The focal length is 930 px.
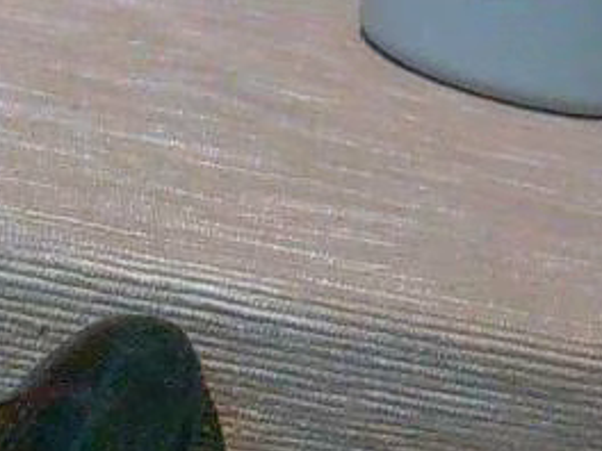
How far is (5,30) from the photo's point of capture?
165 mm

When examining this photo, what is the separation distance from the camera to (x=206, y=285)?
0.103 meters

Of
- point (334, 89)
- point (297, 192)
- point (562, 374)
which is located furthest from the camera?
point (334, 89)

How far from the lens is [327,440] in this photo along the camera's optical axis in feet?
0.350

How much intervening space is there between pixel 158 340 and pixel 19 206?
0.026 meters

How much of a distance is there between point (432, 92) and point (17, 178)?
86mm

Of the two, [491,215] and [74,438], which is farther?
[491,215]

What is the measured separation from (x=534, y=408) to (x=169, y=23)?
4.45 inches

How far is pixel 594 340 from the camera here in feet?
0.332

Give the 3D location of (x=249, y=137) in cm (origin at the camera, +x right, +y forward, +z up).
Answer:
(-0.7, 14.0, 1.3)

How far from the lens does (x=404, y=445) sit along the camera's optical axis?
10.6 centimetres

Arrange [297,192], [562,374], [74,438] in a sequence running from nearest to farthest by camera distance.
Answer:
[74,438] < [562,374] < [297,192]

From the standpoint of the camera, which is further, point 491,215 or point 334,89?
point 334,89

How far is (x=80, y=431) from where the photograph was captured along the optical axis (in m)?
0.075

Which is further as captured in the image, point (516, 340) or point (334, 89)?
point (334, 89)

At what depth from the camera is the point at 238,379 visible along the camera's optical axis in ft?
0.343

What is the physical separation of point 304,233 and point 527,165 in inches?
2.08

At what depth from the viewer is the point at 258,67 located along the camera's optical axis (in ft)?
0.557

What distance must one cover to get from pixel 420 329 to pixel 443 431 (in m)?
0.013

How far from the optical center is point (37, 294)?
10.4 centimetres

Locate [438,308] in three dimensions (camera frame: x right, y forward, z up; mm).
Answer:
(16, 104, -10)

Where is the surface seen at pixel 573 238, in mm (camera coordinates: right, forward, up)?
(38, 126, -2)

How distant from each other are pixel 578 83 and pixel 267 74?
0.058 metres
